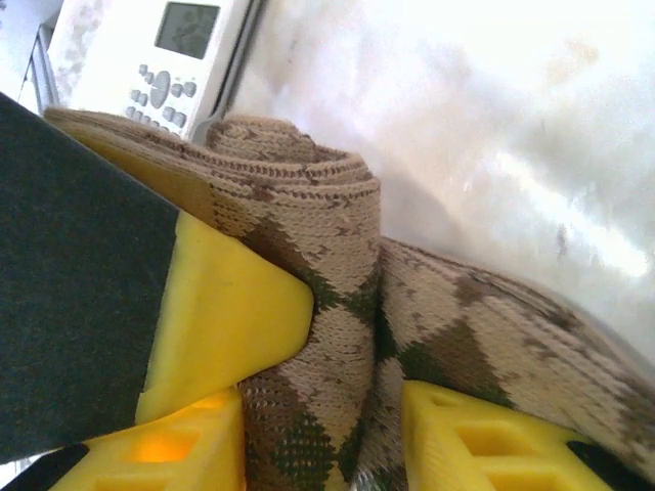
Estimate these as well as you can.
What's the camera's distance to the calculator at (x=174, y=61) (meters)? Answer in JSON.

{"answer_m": 0.190}

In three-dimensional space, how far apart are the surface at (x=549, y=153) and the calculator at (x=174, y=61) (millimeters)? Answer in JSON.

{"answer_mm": 173}

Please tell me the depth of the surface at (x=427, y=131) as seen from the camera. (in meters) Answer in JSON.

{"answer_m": 0.110}

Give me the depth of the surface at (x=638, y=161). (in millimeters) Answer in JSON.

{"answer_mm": 78}

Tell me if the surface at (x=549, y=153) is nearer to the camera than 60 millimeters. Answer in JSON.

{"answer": false}

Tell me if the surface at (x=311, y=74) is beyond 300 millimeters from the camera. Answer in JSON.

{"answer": false}

